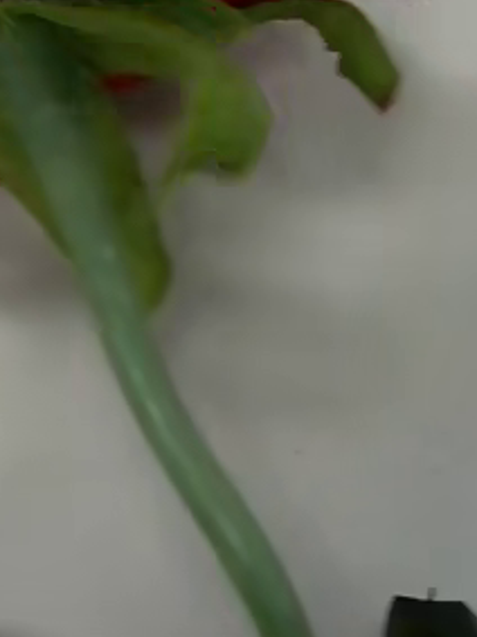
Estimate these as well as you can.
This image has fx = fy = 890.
the spot at (390, 491) distance from lens	0.12 meters.
camera-to-spot at (277, 19) distance	0.11 meters.
the spot at (273, 318) depth estimate	0.12 meters.
the spot at (113, 581) camera distance	0.12 meters.
the spot at (460, 494) depth from viewpoint	0.12 meters.
